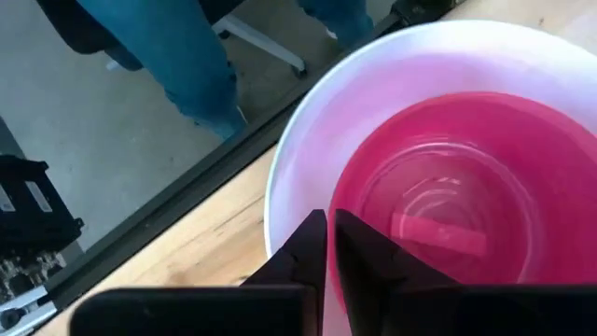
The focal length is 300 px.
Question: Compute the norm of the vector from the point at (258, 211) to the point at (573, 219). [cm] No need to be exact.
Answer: 15 centimetres

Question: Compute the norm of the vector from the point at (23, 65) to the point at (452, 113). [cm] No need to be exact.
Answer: 152 centimetres

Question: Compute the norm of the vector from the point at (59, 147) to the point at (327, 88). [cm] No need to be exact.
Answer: 126 centimetres

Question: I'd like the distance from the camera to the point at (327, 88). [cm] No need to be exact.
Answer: It's about 13 centimetres away.

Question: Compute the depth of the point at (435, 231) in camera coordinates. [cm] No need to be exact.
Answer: That's 16 centimetres.

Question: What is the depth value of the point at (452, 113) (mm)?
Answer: 137 millimetres.

